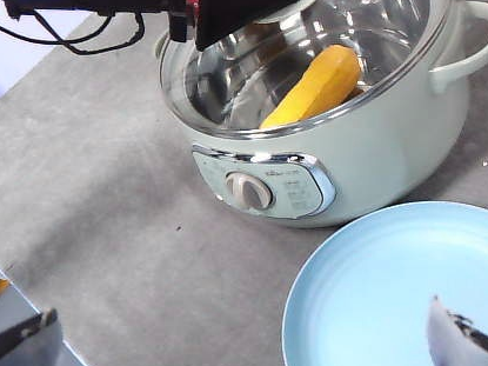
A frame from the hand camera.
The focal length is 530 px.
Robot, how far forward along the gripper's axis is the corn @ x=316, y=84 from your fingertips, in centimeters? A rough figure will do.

35 cm.

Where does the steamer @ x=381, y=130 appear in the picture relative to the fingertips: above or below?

Above.

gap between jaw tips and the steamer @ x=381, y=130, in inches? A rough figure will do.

11 in.

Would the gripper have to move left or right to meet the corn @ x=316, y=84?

Right.

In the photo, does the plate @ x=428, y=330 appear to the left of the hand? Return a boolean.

False

